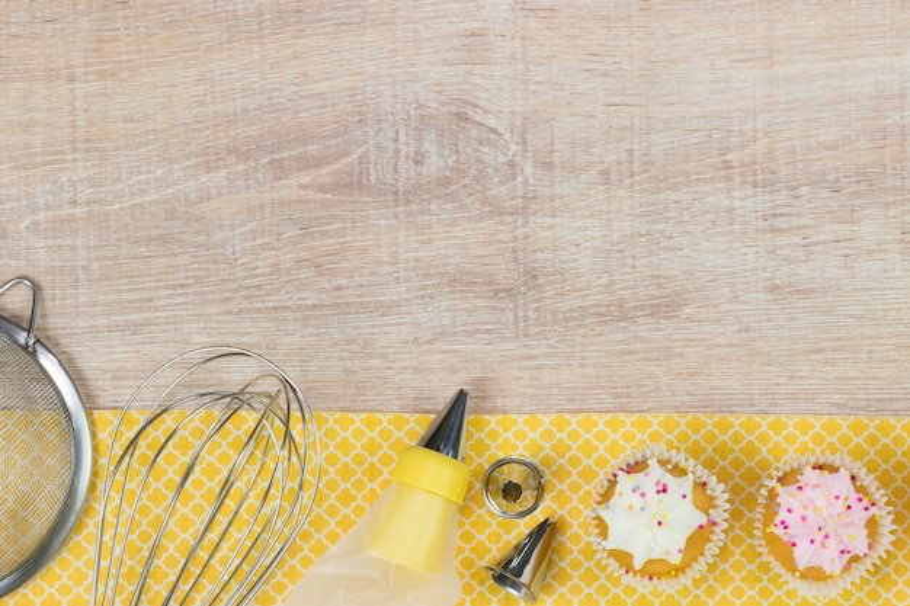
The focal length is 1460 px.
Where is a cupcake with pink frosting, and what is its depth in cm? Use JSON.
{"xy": [823, 523], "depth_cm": 54.9}
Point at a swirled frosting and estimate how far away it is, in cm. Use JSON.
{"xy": [651, 515], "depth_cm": 55.3}
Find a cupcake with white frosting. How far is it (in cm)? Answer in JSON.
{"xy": [659, 519], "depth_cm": 55.2}
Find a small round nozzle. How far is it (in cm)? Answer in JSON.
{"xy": [449, 429], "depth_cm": 56.8}
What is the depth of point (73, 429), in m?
0.59
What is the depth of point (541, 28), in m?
0.59
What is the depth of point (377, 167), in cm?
59.7
